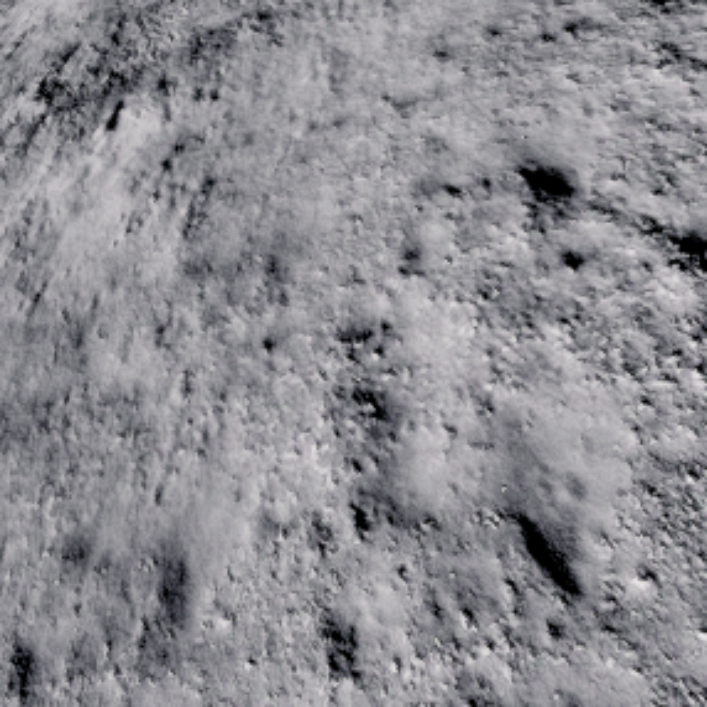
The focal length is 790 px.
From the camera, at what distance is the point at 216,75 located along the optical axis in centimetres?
1699

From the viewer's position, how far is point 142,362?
39.4 ft

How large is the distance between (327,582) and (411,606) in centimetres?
100

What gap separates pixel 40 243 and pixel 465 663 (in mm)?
13204

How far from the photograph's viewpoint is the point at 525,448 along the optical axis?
7310mm

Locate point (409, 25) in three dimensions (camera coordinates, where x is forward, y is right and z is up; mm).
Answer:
(12979, 906, 5640)

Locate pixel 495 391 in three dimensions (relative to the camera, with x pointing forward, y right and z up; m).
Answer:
(7.83, 1.41, -0.35)

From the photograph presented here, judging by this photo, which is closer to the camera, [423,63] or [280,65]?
[423,63]

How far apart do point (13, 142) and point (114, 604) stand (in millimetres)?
17251

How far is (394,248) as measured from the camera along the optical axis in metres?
9.95

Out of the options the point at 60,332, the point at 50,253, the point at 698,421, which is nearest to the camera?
the point at 698,421

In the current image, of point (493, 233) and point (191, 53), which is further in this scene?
point (191, 53)

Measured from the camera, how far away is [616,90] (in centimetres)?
887

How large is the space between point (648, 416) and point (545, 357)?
4.23 ft

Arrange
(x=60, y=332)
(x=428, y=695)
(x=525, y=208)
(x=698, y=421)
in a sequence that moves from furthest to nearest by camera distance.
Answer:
(x=60, y=332) → (x=525, y=208) → (x=428, y=695) → (x=698, y=421)

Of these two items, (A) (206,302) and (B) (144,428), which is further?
(A) (206,302)

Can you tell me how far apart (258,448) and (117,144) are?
10.9 m

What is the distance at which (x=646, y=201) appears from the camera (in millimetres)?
7753

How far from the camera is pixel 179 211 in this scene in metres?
14.1

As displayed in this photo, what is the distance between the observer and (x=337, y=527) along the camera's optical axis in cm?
823

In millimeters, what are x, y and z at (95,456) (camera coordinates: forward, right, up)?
(11400, -3145, -1156)

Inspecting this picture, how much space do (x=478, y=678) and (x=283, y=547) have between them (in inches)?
102

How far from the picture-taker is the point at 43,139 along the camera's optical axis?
2154 centimetres
